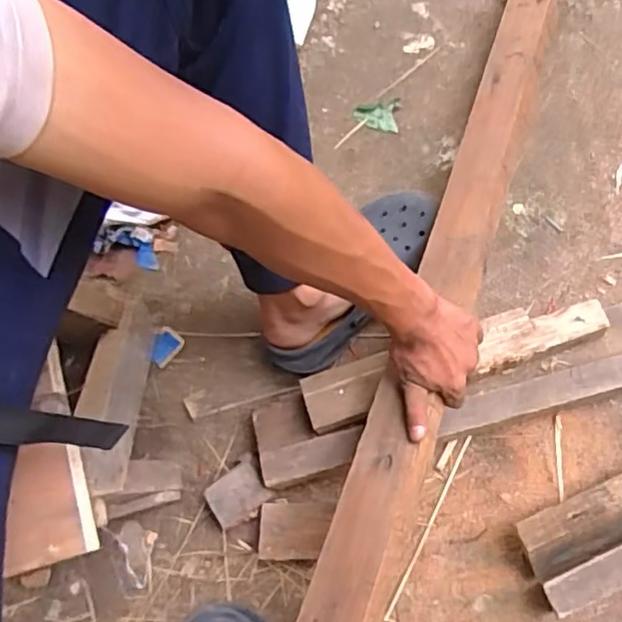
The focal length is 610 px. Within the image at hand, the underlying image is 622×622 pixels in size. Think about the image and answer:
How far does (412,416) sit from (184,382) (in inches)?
13.61

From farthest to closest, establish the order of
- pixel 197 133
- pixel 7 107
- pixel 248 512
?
1. pixel 248 512
2. pixel 197 133
3. pixel 7 107

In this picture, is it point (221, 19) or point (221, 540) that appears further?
point (221, 540)

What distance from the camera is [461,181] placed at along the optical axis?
2.323 feet

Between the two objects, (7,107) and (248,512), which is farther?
(248,512)

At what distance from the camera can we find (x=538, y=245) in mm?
763

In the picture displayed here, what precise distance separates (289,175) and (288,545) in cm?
45.4

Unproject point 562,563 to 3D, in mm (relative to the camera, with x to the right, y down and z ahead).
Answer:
(275, 277, 618)

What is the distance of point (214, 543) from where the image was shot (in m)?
0.736

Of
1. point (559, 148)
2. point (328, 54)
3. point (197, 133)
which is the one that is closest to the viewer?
point (197, 133)

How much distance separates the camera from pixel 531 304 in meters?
0.745

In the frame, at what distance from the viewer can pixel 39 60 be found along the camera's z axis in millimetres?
281

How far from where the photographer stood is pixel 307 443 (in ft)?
2.257

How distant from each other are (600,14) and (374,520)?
2.623 feet

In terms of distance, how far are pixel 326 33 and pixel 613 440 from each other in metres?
0.687

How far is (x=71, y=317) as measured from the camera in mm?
703

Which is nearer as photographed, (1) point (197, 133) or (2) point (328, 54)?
(1) point (197, 133)

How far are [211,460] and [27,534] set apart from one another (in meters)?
0.271

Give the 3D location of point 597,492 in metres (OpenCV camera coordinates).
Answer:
(0.314, 0.200, 0.616)

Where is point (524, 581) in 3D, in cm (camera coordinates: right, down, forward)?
(24.4, 30.9, 65.1)

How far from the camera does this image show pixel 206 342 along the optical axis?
812 millimetres

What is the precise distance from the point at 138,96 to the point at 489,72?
0.581 metres

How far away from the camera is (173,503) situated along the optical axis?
2.528ft
